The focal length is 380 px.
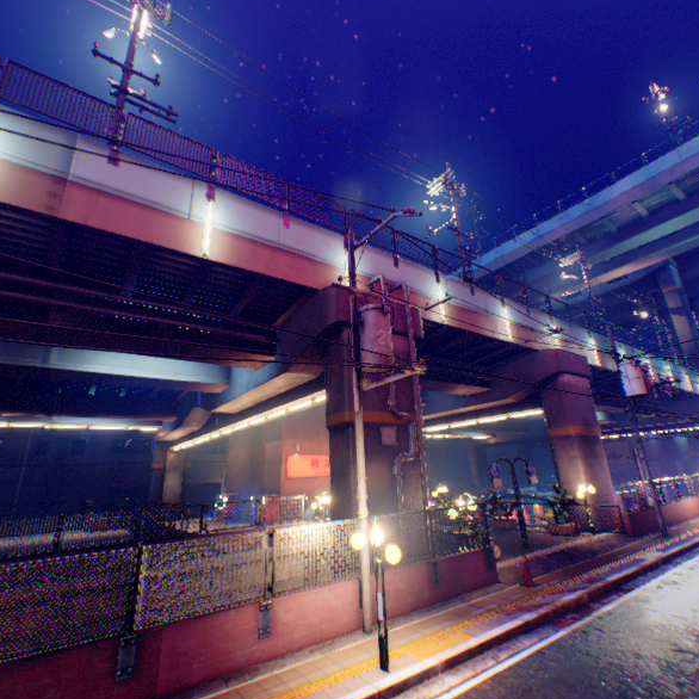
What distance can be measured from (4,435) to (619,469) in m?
73.3

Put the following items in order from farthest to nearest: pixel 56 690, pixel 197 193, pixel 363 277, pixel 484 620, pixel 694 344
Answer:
pixel 694 344 → pixel 363 277 → pixel 197 193 → pixel 484 620 → pixel 56 690

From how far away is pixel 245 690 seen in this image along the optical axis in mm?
6340

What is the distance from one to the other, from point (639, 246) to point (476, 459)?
3748cm

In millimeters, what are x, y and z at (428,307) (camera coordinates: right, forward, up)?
(3368, 15988, 1803)

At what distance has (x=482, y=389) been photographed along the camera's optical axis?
76.6 feet

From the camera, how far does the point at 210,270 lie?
11.7 meters

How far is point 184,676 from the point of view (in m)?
6.48

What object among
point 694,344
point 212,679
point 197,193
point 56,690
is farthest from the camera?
point 694,344

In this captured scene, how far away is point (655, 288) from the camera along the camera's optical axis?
45.6 m

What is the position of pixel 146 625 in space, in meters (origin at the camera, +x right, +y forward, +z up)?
(-3.20, 6.22, -4.35)

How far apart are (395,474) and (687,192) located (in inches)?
1489

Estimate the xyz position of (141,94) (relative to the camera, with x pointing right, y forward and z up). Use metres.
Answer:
(-7.59, 14.07, 9.32)

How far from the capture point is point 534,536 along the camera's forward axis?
1729 centimetres

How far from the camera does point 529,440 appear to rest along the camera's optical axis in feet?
180

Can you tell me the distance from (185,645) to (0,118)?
12.0m

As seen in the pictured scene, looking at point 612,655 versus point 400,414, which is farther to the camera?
point 400,414

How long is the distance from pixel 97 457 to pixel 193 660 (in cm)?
4376

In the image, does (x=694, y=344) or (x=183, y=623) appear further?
(x=694, y=344)

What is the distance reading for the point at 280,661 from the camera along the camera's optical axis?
7.17m

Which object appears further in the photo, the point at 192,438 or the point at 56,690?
the point at 192,438

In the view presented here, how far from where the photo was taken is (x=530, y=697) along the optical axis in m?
5.97

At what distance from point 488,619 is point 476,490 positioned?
4002 cm
